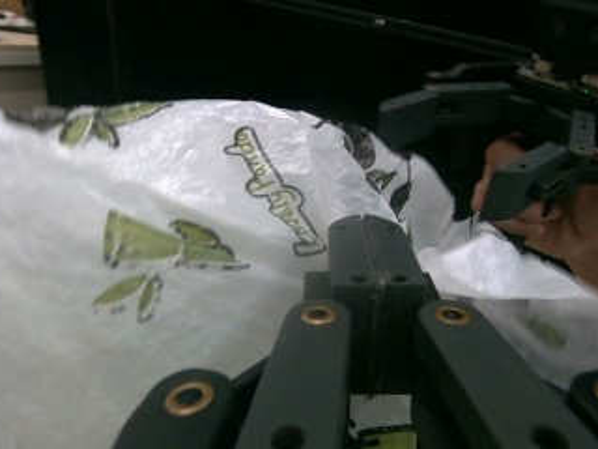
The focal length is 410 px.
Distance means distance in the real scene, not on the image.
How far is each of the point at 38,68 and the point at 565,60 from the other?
5.615ft

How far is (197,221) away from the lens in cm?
14.8

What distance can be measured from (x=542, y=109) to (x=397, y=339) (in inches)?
7.64

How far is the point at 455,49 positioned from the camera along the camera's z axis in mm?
1040

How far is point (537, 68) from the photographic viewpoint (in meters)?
0.224

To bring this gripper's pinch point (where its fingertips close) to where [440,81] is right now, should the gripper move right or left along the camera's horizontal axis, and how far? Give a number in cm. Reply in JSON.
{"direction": "right", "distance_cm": 6.3}

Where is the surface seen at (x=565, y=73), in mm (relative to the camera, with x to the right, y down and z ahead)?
(150, -85, 218)

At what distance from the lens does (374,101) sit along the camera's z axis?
3.900 ft

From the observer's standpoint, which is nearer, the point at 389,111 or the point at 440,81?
the point at 389,111

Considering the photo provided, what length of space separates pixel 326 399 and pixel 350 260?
4.1 cm

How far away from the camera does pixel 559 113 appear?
0.671ft

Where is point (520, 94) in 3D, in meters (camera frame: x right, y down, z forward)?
(0.126, -0.074, 0.222)

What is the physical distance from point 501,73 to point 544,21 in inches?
1.32

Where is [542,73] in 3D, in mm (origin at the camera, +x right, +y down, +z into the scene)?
(139, -86, 221)

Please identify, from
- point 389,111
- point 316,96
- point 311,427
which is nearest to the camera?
point 311,427

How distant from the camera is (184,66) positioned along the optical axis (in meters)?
1.437

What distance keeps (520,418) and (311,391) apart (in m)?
0.027

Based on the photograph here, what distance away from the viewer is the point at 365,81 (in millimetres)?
1175

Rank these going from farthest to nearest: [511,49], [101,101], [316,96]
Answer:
[101,101] → [316,96] → [511,49]

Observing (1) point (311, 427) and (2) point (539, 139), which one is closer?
(1) point (311, 427)

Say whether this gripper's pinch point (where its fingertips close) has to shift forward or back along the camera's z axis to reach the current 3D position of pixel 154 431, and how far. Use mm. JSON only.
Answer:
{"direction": "back", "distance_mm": 60}

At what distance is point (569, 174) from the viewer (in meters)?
0.171

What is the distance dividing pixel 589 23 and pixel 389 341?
0.718 ft

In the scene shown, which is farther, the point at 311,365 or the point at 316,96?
the point at 316,96

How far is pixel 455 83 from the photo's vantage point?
224mm

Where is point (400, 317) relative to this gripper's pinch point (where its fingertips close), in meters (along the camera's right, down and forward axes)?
(0.004, 0.012, -0.030)

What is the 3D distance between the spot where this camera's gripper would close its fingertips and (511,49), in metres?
1.111
